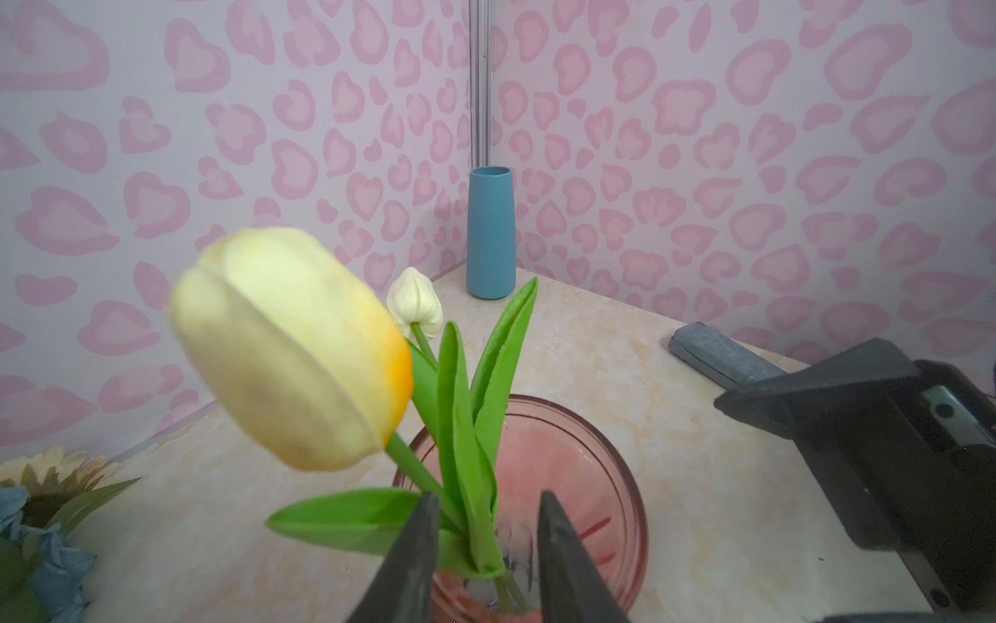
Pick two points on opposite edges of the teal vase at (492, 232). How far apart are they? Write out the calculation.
Physical span ≈ 8.5 cm
Edges: (467, 232), (515, 232)
Span in the image = 515 - 467 = 48 px
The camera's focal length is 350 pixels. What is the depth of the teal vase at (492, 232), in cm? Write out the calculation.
Depth = focal length × physical span / span in the image = 350 × 8.5 / 48 = 62.0 cm
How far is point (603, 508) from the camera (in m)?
0.147
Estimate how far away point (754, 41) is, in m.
0.478
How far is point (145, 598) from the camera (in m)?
0.290
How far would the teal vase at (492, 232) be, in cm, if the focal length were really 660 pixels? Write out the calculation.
Depth = focal length × physical span / span in the image = 660 × 8.5 / 48 = 116.9 cm
